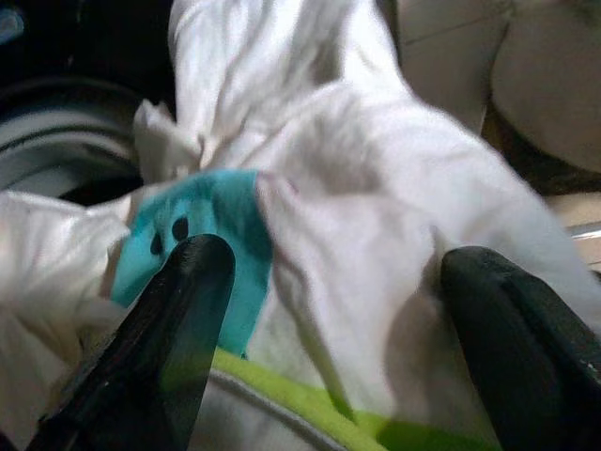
What's nearer the camera in this picture, the spot at pixel (211, 240) or the spot at pixel (384, 114)? Answer in a sentence.

Depth-wise, of the spot at pixel (211, 240) and the spot at pixel (384, 114), the nearer is the spot at pixel (211, 240).

From the camera's point of view, which is nearer: the spot at pixel (566, 277) or the spot at pixel (128, 243)? Answer in a sentence.

The nearer to the camera, of the spot at pixel (566, 277) and the spot at pixel (128, 243), is the spot at pixel (566, 277).

How much deeper does the spot at pixel (310, 193) sit in the image than the spot at pixel (263, 214)? Answer in a sentence.

The additional distance from the camera to the spot at pixel (310, 193), beyond the spot at pixel (263, 214), is 3.7 cm.

Is the spot at pixel (236, 434) more distant from the camera than 5.1 cm?

yes

Distance of the spot at pixel (566, 277) relative to the spot at pixel (211, 240)? Answer in a sentence.

The distance from the spot at pixel (211, 240) to the spot at pixel (566, 277) is 9.5 cm.

